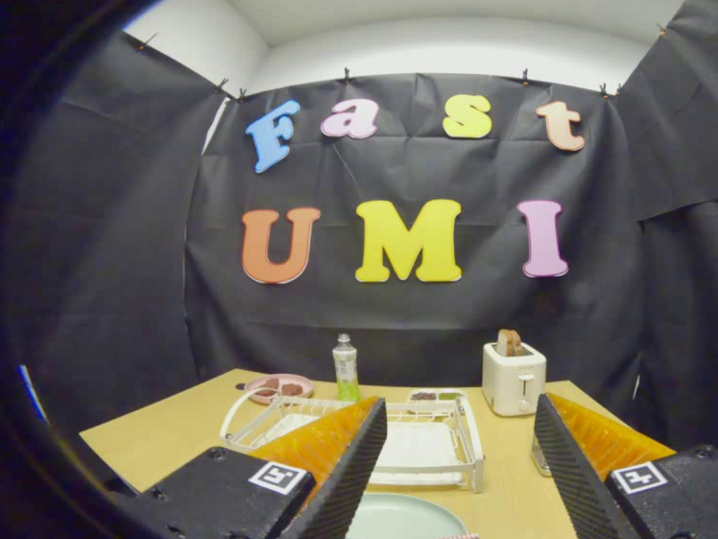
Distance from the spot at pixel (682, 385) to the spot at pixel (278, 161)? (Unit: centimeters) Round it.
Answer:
170 centimeters
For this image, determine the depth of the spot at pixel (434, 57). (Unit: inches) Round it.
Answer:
45 inches
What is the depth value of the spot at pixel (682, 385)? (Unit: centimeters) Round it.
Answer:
46 centimeters
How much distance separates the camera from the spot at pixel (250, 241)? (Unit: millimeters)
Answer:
1137 millimeters
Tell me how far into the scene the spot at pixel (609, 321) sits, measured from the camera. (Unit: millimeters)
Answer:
805 millimeters
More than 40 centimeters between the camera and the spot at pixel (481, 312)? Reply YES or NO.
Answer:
YES
